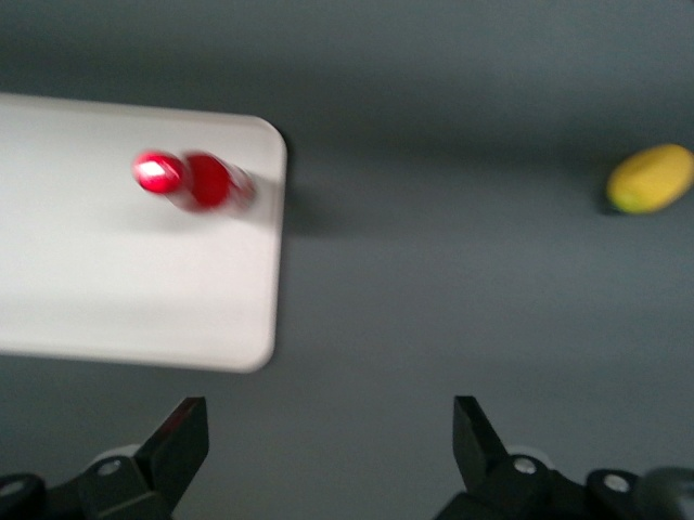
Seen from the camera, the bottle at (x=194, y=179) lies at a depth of 302 mm.
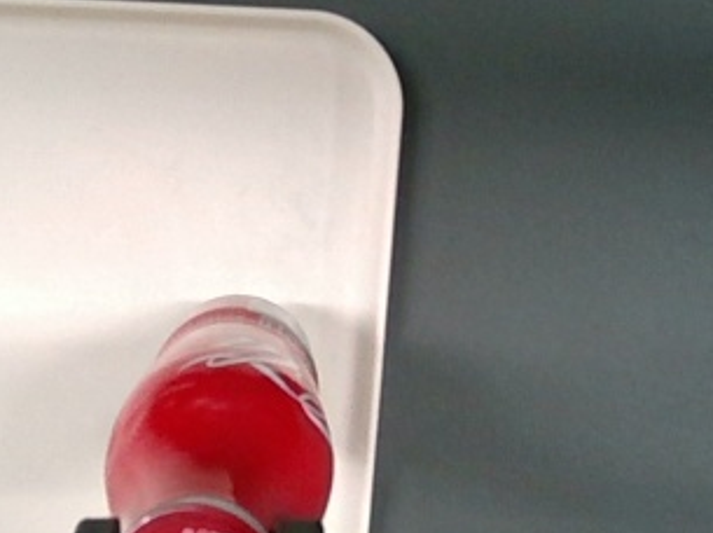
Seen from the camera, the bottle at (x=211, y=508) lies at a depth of 137 mm.
